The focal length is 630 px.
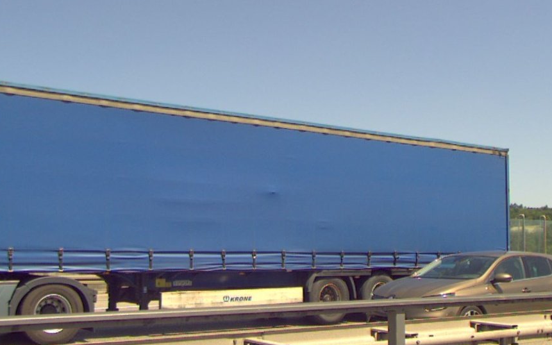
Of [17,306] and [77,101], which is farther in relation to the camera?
[77,101]

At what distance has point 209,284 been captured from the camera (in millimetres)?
13603

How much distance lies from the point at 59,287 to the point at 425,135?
904cm

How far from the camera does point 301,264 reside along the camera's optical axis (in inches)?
496

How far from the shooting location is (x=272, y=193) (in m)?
12.3

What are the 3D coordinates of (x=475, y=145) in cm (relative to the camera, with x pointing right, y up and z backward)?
(483, 59, -1592)

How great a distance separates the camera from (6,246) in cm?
939

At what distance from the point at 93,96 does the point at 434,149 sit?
8.21 metres

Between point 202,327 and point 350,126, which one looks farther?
point 350,126

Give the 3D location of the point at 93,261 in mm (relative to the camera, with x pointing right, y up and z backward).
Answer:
(-3023, -1402, -10136)

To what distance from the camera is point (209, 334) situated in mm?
10505

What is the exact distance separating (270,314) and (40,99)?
6896mm

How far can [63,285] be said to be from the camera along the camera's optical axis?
9840 millimetres

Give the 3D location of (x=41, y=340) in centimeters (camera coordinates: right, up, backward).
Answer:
(-377, -258, -972)

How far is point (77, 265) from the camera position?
9.98 metres

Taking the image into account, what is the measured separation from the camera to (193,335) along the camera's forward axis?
10.3 meters

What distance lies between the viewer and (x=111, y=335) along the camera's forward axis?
10166mm

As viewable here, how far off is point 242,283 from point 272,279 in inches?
26.6

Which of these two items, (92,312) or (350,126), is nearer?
(92,312)

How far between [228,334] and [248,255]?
1819 millimetres

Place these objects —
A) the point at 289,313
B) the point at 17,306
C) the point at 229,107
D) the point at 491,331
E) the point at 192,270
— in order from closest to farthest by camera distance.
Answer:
the point at 491,331 < the point at 17,306 < the point at 229,107 < the point at 192,270 < the point at 289,313

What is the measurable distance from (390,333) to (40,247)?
624 centimetres

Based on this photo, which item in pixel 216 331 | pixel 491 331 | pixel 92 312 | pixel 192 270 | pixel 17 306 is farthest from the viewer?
pixel 192 270
